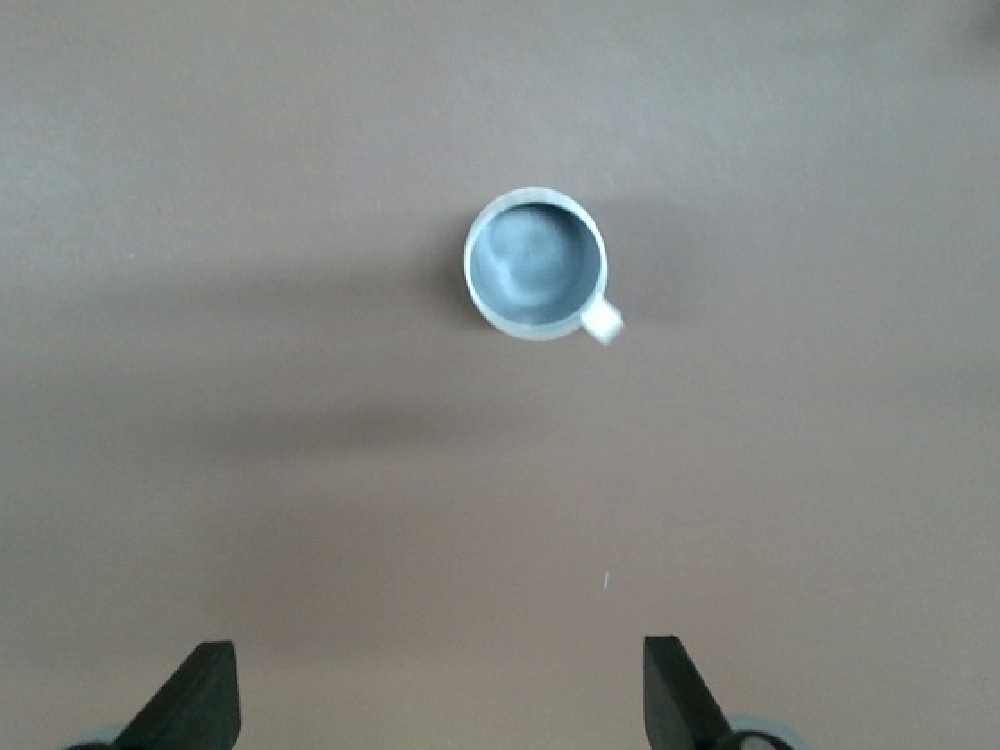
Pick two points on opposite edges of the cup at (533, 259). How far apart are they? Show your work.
True size ≈ 10.1 cm
Edges: (517, 190), (553, 339)
Size in the image = sqrt((553 - 517)^2 + (339 - 190)^2) = 153 px
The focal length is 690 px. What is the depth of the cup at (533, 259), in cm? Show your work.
Depth = focal length * true size / size in the image = 690 * 10.1 / 153 = 45.5 cm
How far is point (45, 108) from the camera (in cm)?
46.1
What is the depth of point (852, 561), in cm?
53.8
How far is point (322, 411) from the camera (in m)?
0.516
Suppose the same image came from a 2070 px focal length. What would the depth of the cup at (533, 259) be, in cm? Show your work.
Depth = focal length * true size / size in the image = 2070 * 10.1 / 153 = 136.6 cm
